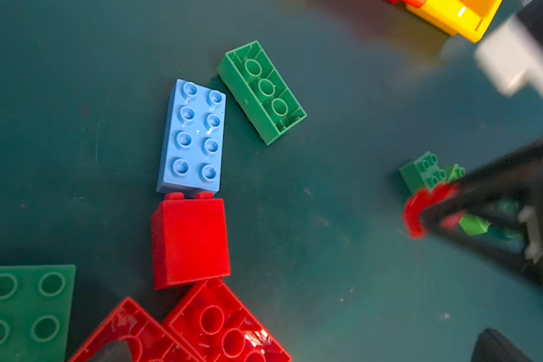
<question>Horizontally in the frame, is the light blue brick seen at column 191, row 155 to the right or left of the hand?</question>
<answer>Left</answer>
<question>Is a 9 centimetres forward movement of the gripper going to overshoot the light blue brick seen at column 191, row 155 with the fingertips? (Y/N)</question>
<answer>N</answer>
